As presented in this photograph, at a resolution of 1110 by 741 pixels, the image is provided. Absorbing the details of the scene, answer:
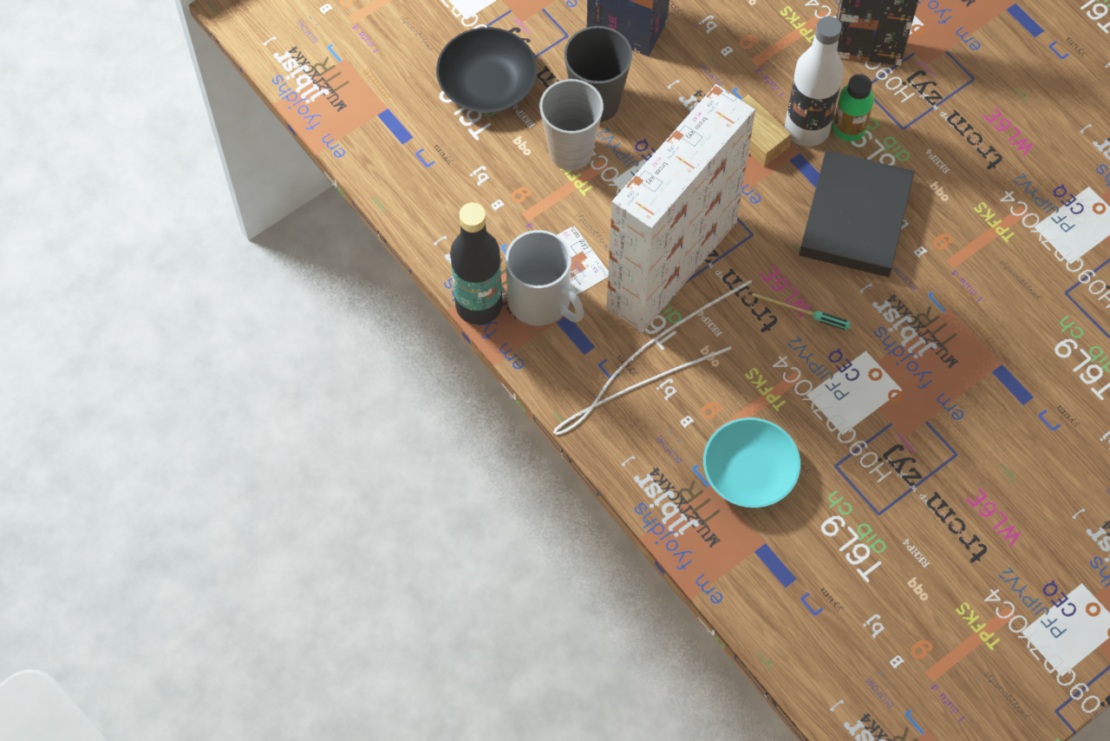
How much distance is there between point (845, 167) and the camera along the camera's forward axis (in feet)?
8.598

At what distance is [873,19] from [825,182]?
0.225 metres

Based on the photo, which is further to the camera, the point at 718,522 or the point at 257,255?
the point at 257,255

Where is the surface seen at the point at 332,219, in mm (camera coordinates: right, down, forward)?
(-370, -252, 3369)

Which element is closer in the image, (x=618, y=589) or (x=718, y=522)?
(x=718, y=522)

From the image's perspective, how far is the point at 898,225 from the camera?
8.480ft

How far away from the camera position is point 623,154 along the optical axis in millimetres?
2658

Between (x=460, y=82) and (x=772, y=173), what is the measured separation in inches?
17.01

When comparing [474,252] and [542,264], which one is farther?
[542,264]

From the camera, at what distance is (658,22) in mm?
2696

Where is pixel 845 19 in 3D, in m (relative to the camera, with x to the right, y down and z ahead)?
(0.378, -0.458, 2.641)

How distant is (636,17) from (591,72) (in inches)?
3.64

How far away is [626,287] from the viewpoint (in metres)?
2.474

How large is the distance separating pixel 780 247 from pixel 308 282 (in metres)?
0.999

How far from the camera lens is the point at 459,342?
3.273m

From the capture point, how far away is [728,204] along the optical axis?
2.522 m

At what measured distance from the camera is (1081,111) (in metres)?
2.686
